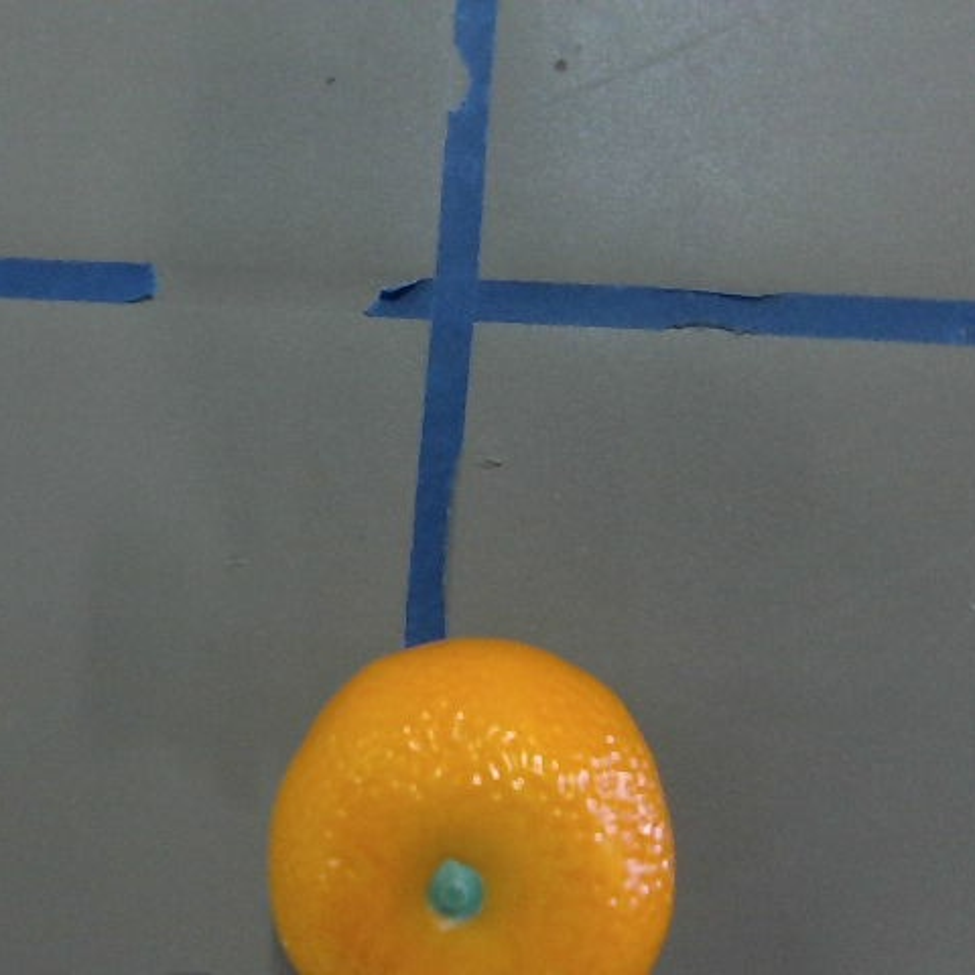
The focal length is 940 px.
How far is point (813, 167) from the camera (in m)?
0.214
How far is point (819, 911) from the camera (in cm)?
20.0
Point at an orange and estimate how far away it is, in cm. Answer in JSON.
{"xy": [472, 813], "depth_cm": 15.4}
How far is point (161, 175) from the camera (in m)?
0.230
